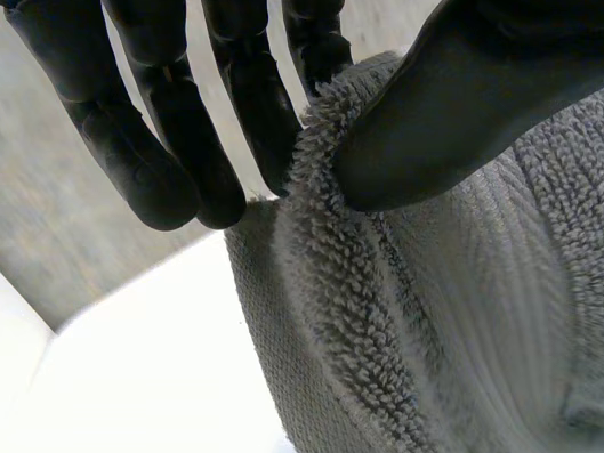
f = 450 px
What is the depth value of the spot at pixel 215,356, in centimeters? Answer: 45.4 cm.
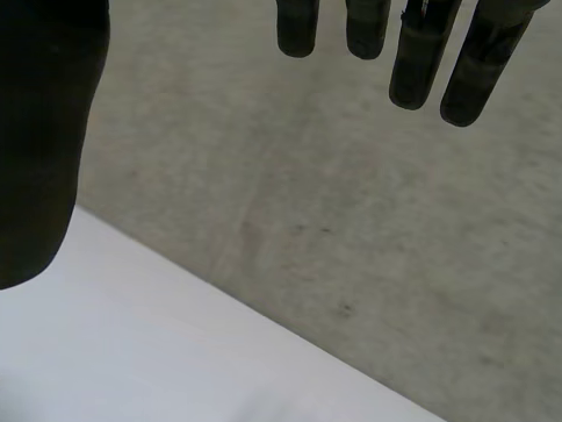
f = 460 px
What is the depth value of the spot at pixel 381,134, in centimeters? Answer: 64.4 cm.
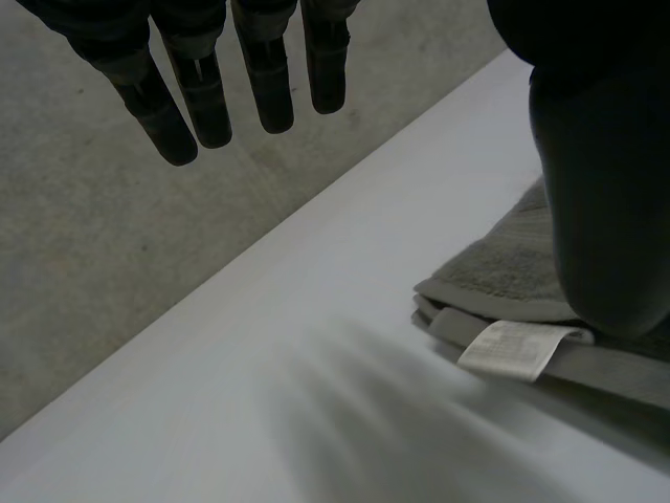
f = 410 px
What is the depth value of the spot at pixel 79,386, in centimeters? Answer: 59.3 cm.
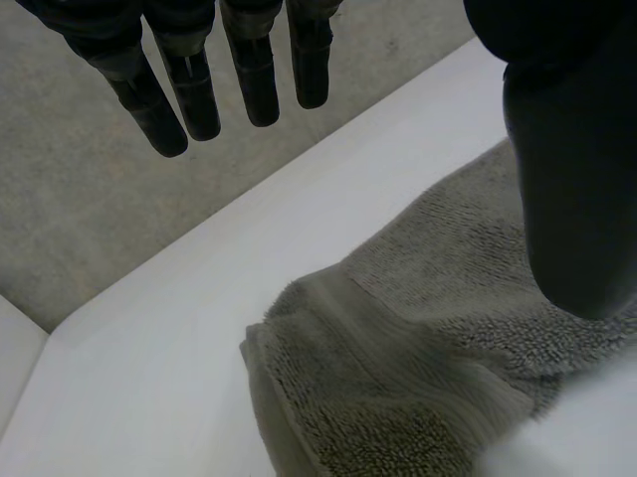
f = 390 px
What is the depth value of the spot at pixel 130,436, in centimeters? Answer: 34.8 cm.
